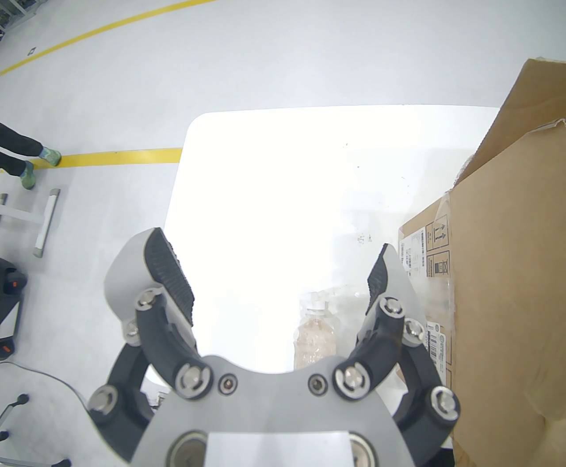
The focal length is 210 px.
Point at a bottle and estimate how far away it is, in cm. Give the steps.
Position in the image: (315, 342)
Edges: (296, 335), (335, 335)
Size in pixels = 335 − 296 = 39 px
Physical size ≈ 6.1 cm
Depth = focal length × physical size / size in pixels = 210 × 6.1 / 39 = 32.8 cm
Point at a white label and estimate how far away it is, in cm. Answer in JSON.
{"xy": [411, 247], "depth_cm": 29.7}
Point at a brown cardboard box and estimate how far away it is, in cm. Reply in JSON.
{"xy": [506, 221], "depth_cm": 13.6}
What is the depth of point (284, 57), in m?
1.310
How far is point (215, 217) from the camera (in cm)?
43.5
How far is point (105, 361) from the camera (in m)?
1.062
